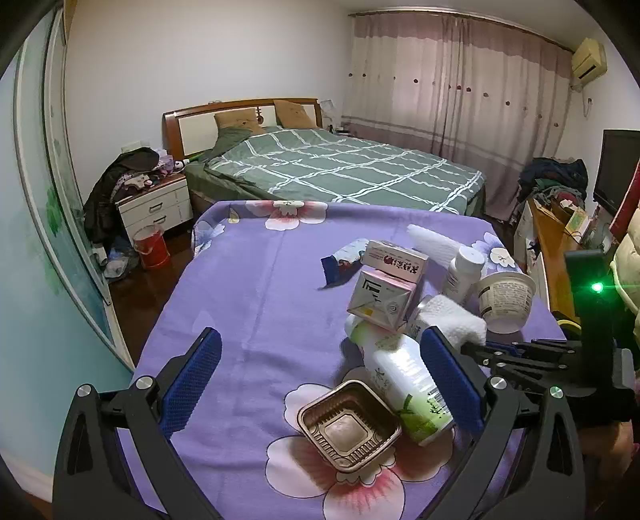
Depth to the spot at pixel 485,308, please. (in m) 0.249m
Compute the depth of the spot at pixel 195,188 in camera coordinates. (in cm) 159.8cm
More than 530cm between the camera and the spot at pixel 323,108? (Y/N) N
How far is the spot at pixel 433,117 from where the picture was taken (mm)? 2360mm
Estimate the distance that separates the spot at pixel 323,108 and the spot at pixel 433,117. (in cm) 138.9cm
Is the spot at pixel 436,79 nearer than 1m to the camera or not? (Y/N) N
